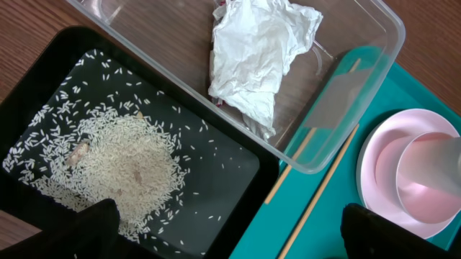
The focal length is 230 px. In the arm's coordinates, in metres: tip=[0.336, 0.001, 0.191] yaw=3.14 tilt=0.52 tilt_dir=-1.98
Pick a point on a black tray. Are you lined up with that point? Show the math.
Black tray: at (32, 207)
Where the gripper would land: (196, 159)
Gap right in the picture ≈ -0.169 m
Gap up in the picture ≈ -0.045 m
Picture right, in the arm's axes = (cos(yaw), sin(yaw)) = (cos(3.14), sin(3.14)) = (-1.000, 0.002)
Picture up, in the arm's axes = (-sin(yaw), cos(yaw)) = (-0.002, -1.000)
Move = gap right · picture right + gap up · picture up = -0.169 · (-1.000, 0.002) + (-0.045) · (-0.002, -1.000) = (0.169, 0.045) m
New position = tip + move = (0.336, 0.001) + (0.169, 0.045) = (0.505, 0.046) m
Length of the move = √(0.169² + 0.045²) = 0.175 m
Lined up (within 0.02 m)? 0.175 ≥ 0.02, so no
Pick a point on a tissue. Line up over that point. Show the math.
Tissue: at (266, 28)
Where the gripper would land: (196, 159)
Gap right in the picture ≈ 0.073 m
Gap up in the picture ≈ 0.149 m
Picture right, in the arm's axes = (cos(yaw), sin(yaw)) = (cos(3.14), sin(3.14)) = (-1.000, 0.002)
Picture up, in the arm's axes = (-sin(yaw), cos(yaw)) = (-0.002, -1.000)
Move = gap right · picture right + gap up · picture up = 0.073 · (-1.000, 0.002) + 0.149 · (-0.002, -1.000) = (-0.073, -0.149) m
New position = tip + move = (0.336, 0.001) + (-0.073, -0.149) = (0.263, -0.148) m
Length of the move = √((-0.073)² + (-0.149)²) = 0.166 m
Lined up before moving (within 0.02 m)? 0.166 ≥ 0.02, so no
